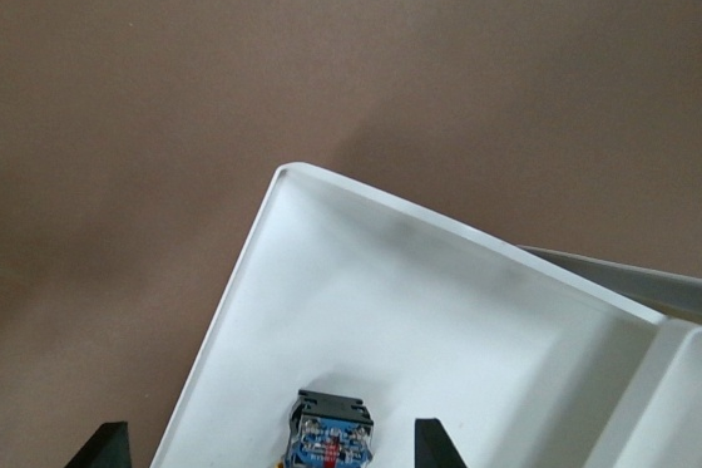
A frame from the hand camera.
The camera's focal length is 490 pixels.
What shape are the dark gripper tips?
Tapered, with flat ends
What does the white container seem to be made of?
It seems to be made of smooth plastic.
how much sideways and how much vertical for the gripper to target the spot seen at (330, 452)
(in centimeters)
2.4 centimetres right, 4.2 centimetres down
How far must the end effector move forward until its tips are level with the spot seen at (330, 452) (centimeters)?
5.9 centimetres
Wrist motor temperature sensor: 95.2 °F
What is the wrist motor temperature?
95.2 °F
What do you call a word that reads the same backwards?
A palindrome
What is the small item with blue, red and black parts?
A small electronic component, perhaps a relay
